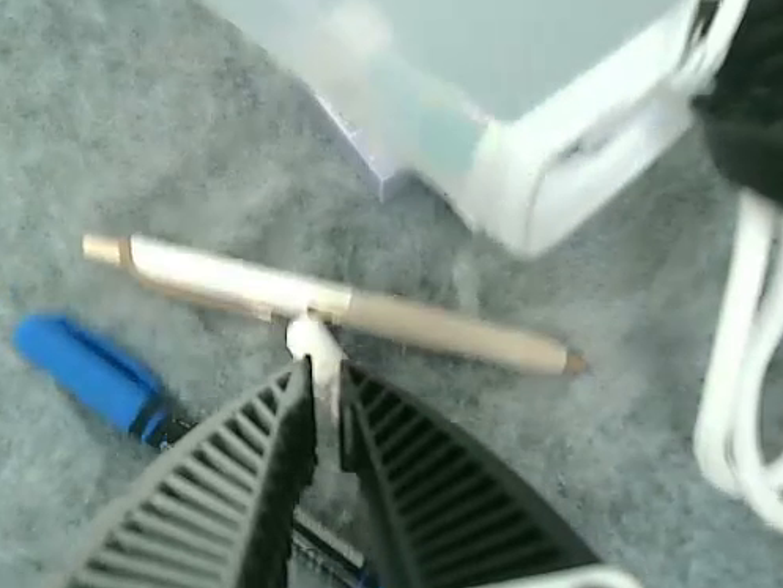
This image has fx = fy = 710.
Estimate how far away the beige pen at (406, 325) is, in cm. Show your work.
Real size ≈ 15.5 cm
Edge pixels: (84, 249), (584, 367)
Apparent size = √((584 - 84)² + (367 - 249)²) = 514 px
Depth = focal length × real size / apparent size = 710 × 15.5 / 514 = 21.4 cm
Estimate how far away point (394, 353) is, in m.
0.211
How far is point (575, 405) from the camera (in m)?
0.208
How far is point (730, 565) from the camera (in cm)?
19.6
